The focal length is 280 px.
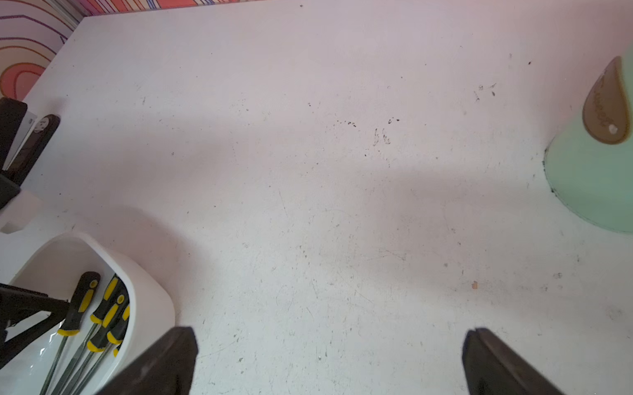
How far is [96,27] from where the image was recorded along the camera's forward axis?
615mm

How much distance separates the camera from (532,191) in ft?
0.80

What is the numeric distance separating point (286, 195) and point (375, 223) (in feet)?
0.35

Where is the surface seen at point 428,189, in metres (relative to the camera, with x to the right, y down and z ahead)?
(0.114, -0.008, 0.274)

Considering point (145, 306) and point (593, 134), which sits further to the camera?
point (145, 306)

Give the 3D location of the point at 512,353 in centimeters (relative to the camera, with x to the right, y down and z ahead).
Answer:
(5.5, 4.1, 7.5)

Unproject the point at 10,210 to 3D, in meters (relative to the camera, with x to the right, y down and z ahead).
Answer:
(-0.249, 0.010, 0.244)

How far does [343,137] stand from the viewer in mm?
329

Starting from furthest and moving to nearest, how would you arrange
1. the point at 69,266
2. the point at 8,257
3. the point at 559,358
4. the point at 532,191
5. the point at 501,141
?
the point at 8,257
the point at 69,266
the point at 501,141
the point at 532,191
the point at 559,358

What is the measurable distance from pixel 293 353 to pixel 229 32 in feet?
1.53

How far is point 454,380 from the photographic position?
0.21 metres

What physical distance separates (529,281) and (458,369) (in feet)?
0.29

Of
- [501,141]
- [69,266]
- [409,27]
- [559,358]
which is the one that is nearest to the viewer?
[559,358]

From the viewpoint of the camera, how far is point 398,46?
1.175 feet

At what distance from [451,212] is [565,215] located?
3.66 inches

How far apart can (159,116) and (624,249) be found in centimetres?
56.3

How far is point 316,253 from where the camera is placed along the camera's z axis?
28.4 centimetres

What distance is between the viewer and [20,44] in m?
0.60

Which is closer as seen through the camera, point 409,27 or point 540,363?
point 540,363

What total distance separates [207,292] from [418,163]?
25.6cm

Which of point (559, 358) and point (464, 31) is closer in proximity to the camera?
point (559, 358)

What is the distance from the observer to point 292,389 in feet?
0.81

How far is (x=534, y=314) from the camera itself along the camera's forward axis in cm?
21.3
